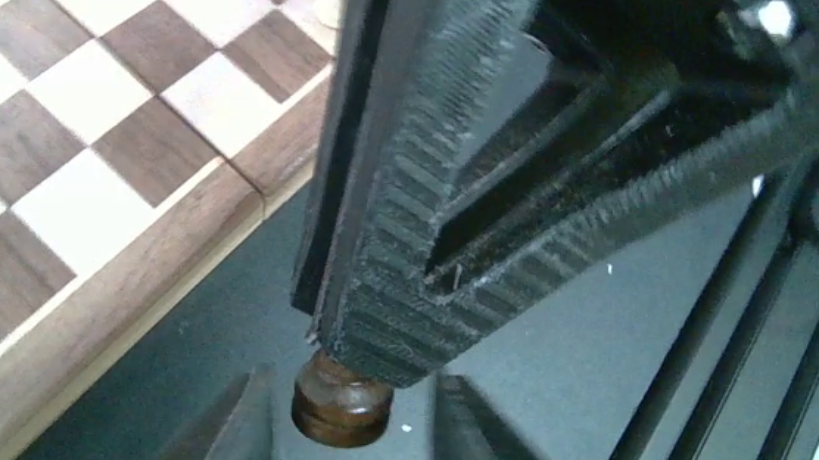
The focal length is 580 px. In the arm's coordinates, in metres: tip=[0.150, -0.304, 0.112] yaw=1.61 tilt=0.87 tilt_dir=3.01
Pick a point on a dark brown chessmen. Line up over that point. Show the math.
Dark brown chessmen: at (339, 407)
Where the gripper would land: (353, 405)
Error right in the picture: about -0.004 m
Error up in the picture: about -0.001 m
Picture right, in the arm's axes = (cos(yaw), sin(yaw)) = (cos(1.61), sin(1.61)) = (-0.039, 0.999)
Picture up, in the arm's axes = (-sin(yaw), cos(yaw)) = (-0.999, -0.039)
Move = error right * picture right + error up * picture up = -0.004 * (-0.039, 0.999) + (-0.001) * (-0.999, -0.039) = (0.001, -0.004) m
New position = tip + move = (0.150, -0.304) + (0.001, -0.004) = (0.151, -0.308) m
Distance to move = sqrt(0.001^2 + (-0.004)^2) = 0.004 m
Lined up already (within 0.02 m)? 0.004 < 0.02, so yes
